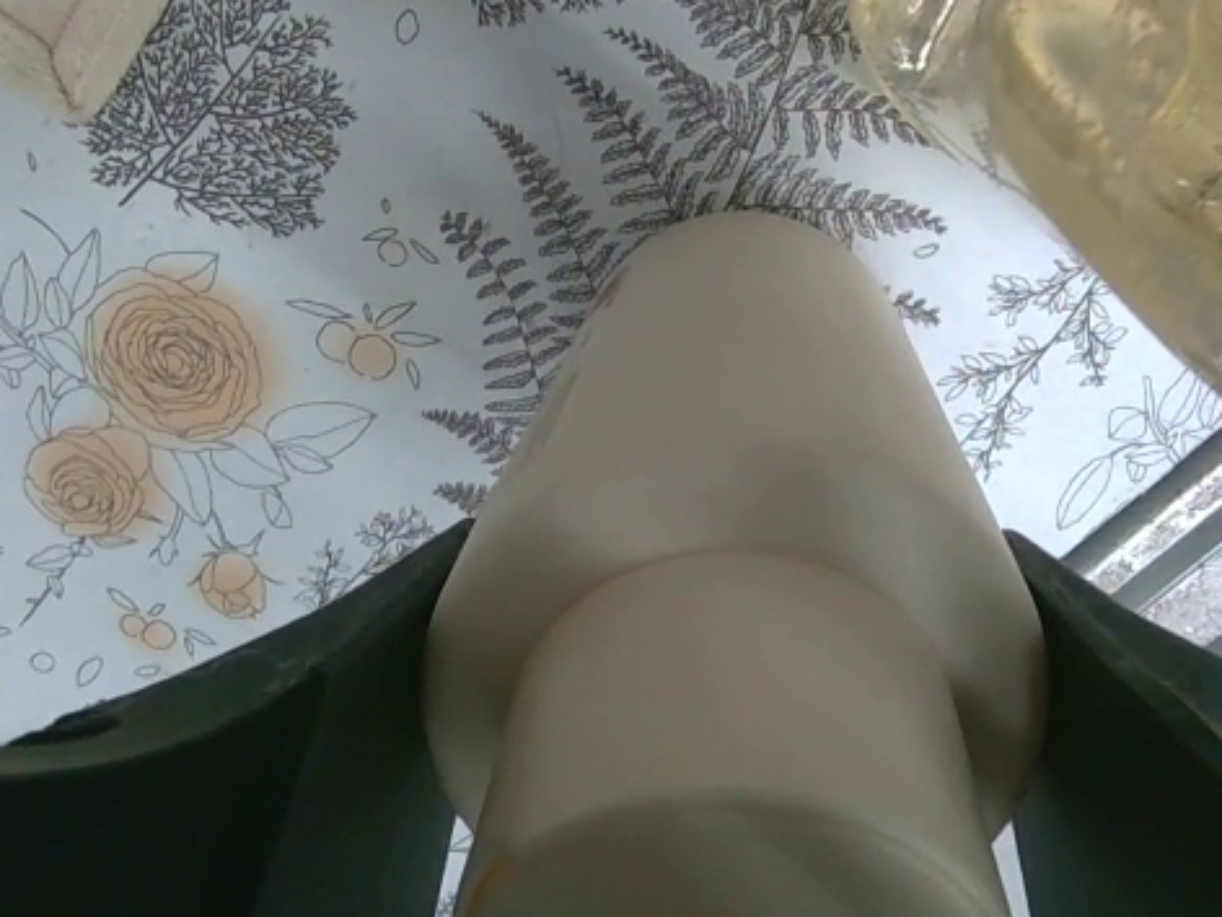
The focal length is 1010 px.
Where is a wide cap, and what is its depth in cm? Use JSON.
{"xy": [723, 436], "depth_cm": 10.3}
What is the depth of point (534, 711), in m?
0.089
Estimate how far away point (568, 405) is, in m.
0.125
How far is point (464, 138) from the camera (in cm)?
20.1
